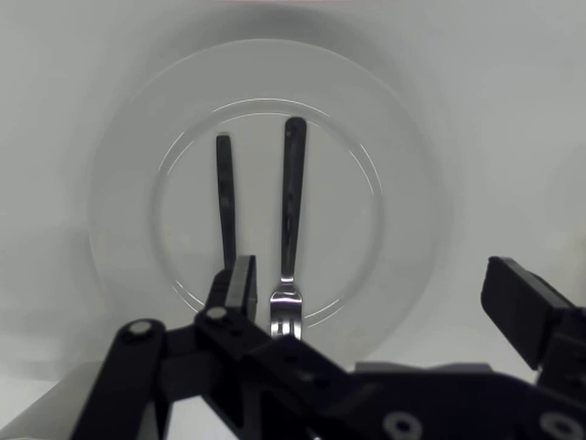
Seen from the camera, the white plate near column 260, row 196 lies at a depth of 32 centimeters.
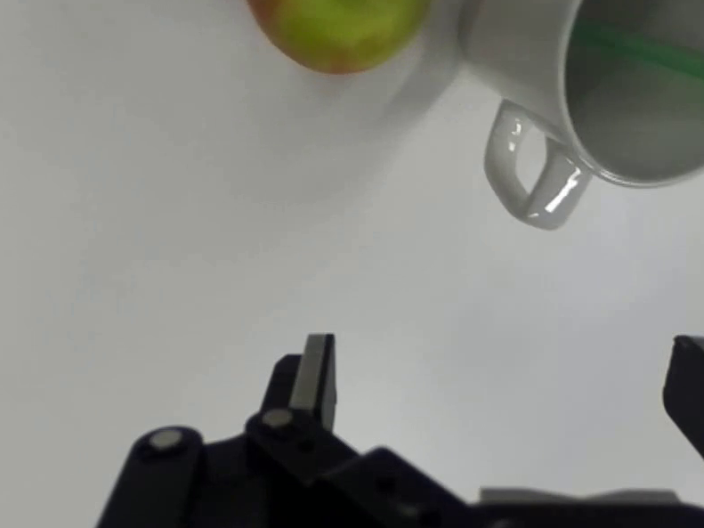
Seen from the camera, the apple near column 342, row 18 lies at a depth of 20 centimeters.
